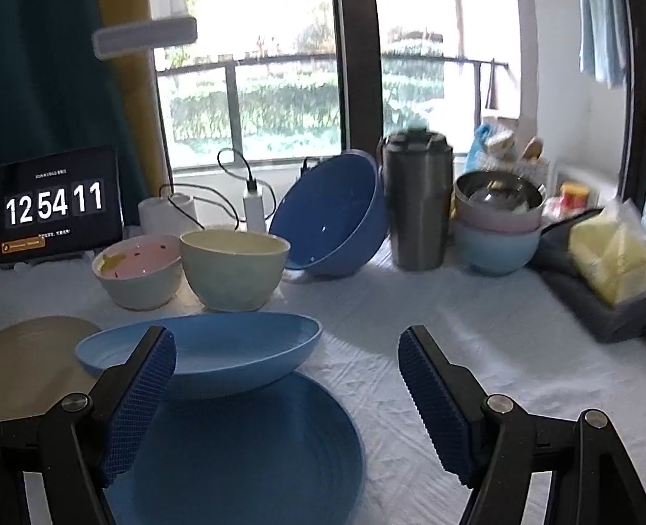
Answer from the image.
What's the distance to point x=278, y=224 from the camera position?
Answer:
About 48 cm from the camera.
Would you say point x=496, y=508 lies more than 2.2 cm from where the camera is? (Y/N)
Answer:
Y
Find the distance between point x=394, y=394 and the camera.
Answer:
27 cm from the camera.
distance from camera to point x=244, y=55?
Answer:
175 cm from the camera.
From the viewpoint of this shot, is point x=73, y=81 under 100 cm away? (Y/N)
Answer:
Y
